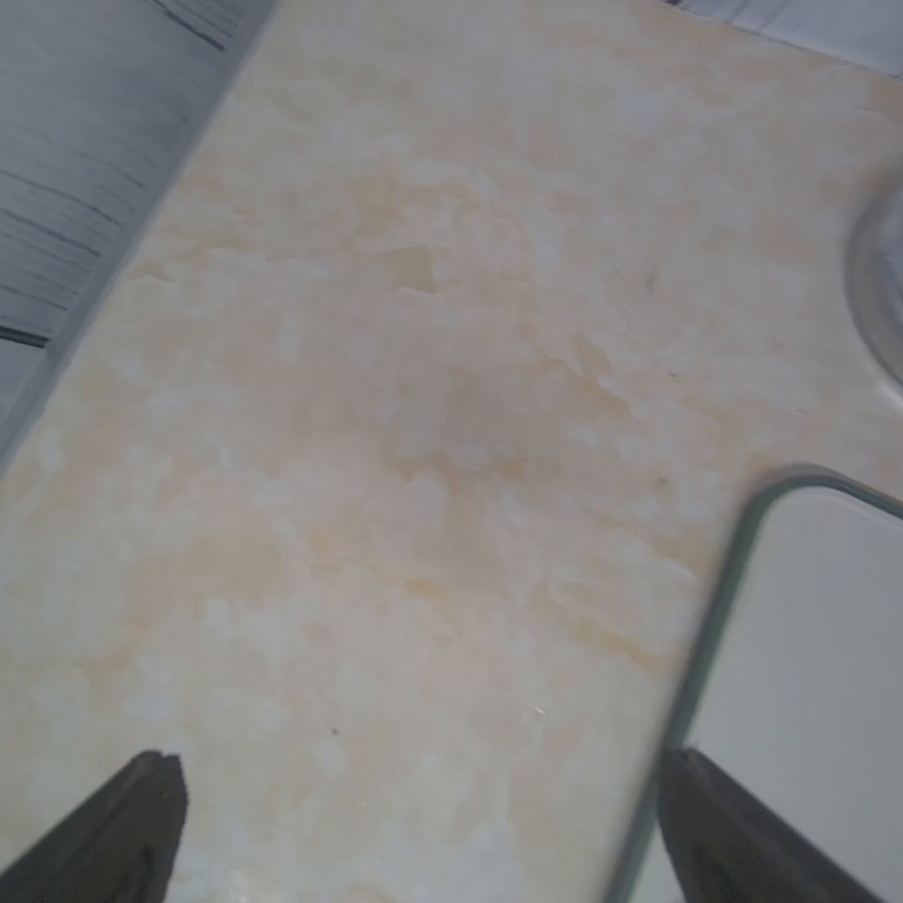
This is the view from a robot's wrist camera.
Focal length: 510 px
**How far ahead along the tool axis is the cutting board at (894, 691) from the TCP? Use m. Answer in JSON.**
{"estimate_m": 0.096}

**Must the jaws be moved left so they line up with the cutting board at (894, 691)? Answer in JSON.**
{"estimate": false}

